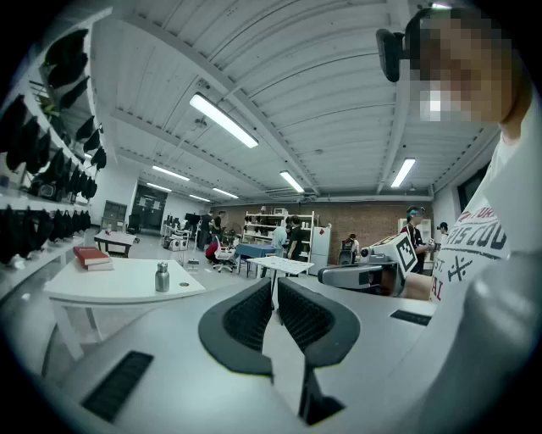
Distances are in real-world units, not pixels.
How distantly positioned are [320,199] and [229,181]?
3.43m

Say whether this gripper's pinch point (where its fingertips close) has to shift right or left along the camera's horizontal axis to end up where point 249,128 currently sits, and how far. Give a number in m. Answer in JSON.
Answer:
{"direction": "left", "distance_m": 0.414}

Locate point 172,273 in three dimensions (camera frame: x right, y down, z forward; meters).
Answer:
(-0.667, 0.386, 0.686)

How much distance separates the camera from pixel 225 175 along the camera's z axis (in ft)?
13.87

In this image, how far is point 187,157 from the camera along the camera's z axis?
10.062 ft

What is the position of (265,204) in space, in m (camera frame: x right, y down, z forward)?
(-0.273, -0.469, 5.338)

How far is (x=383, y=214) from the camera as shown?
332.5 cm

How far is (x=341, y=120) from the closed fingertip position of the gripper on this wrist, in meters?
2.35

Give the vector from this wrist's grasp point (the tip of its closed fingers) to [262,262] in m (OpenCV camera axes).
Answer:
(-0.124, 0.545, 1.472)

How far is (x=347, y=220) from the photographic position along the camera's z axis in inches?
152.20

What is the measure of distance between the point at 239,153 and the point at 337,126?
2189 mm

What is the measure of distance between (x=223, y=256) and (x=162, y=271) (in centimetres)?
273.3

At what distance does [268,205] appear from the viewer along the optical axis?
5.30 meters

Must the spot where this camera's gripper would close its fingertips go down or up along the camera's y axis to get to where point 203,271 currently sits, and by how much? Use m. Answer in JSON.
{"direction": "down", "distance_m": 1.269}

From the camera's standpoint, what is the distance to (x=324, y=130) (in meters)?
1.85

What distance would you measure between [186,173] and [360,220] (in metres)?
6.35

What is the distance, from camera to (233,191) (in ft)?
17.59

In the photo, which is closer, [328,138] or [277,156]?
[328,138]

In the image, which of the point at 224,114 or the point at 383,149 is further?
the point at 383,149

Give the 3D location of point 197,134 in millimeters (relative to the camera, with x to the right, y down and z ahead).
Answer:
(-1543, -1697, 2173)

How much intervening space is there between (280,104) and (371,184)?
11.438 feet

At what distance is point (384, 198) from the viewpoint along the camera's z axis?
10.506 ft

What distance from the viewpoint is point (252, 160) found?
3120 mm

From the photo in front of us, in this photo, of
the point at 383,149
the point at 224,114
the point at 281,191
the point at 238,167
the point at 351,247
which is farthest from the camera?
the point at 281,191

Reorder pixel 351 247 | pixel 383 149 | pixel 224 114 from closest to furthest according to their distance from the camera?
1. pixel 224 114
2. pixel 383 149
3. pixel 351 247

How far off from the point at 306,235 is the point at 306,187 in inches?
62.68

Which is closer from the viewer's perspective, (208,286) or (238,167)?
(208,286)
